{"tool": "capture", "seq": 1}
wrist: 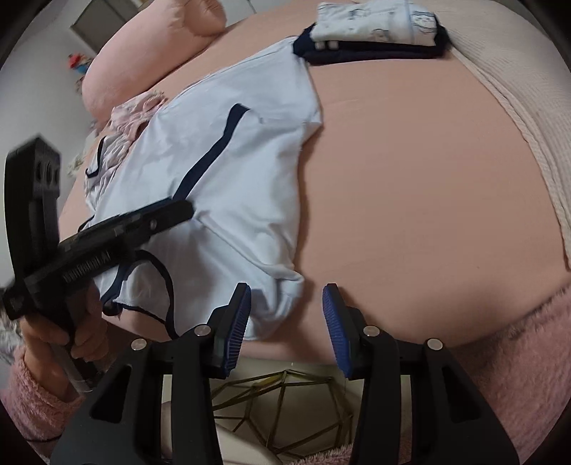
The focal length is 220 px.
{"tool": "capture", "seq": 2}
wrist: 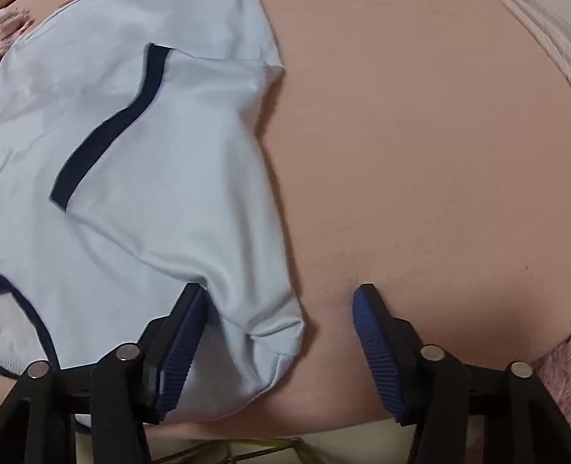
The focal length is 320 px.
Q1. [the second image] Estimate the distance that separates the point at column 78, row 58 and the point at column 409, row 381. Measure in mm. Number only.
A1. 324

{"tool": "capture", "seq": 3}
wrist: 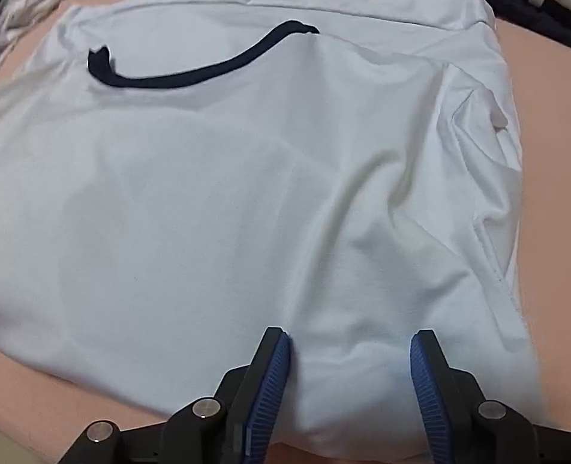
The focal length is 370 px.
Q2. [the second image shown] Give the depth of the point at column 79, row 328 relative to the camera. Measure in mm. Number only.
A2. 116

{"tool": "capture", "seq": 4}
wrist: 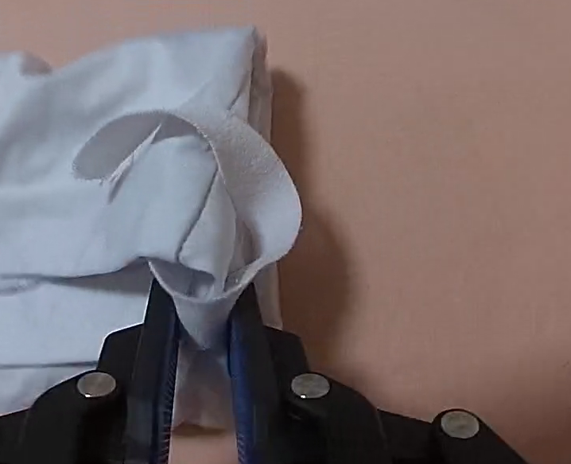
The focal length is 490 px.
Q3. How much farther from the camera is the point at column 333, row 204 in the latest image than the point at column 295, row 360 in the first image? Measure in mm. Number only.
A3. 62

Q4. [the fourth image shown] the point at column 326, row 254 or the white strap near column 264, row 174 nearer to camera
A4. white strap near column 264, row 174

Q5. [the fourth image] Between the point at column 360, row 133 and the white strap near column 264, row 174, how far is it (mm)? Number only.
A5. 78

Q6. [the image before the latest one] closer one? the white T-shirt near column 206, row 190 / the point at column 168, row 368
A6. point at column 168, row 368

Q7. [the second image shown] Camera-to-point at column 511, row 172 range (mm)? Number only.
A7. 131

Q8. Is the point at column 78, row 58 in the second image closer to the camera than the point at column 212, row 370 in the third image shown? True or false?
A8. false

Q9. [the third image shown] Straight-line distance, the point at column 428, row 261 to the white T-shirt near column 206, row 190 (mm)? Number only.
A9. 84

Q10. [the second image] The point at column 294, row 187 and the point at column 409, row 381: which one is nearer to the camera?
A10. point at column 409, row 381

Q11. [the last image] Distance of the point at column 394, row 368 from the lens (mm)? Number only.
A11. 156

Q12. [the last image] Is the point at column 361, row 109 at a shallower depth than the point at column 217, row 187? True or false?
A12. false

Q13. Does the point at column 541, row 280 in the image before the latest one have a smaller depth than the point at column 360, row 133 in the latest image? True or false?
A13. true

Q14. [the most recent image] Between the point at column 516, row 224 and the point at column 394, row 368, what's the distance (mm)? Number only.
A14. 69

